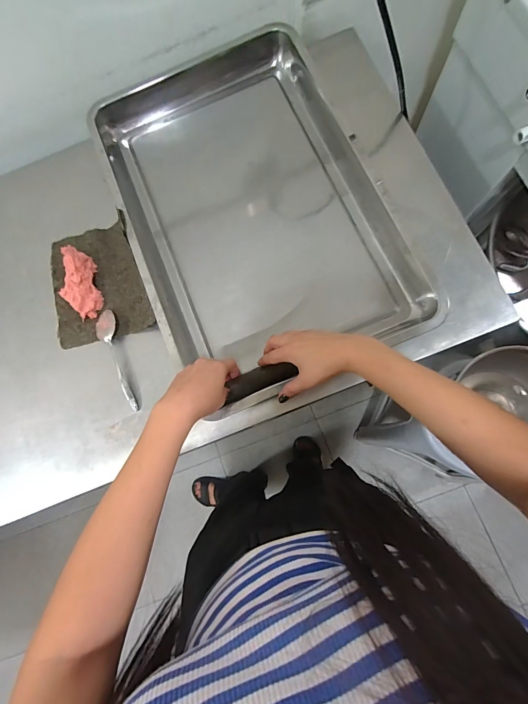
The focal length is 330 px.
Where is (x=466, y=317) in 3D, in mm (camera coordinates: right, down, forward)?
(306, -52, 501)

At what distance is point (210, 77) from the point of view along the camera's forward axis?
0.61 meters

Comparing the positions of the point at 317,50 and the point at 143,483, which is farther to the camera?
the point at 317,50

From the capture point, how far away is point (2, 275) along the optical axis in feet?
1.92

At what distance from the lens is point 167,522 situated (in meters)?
1.20

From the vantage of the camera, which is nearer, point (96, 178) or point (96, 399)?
point (96, 399)

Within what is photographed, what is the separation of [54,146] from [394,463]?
135.3 centimetres

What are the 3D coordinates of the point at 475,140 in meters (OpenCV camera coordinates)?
(0.442, -0.441, 0.694)

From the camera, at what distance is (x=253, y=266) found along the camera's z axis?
55.6 cm

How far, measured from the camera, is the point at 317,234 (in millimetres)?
545

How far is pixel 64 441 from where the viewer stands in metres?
0.52

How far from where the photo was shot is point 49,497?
0.51 metres

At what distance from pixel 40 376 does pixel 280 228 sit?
0.47m

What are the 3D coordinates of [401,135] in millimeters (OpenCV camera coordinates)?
(236, -372, 571)

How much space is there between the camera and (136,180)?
23.14 inches

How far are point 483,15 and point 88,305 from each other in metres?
0.81

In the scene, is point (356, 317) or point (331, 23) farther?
point (331, 23)

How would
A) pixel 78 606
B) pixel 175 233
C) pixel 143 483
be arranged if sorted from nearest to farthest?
pixel 78 606
pixel 143 483
pixel 175 233

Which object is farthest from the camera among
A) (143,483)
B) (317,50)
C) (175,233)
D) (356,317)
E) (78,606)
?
(317,50)

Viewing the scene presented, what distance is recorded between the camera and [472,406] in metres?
0.31

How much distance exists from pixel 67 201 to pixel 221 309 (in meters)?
0.34

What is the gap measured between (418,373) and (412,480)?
103.9 cm

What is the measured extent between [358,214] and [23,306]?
584mm
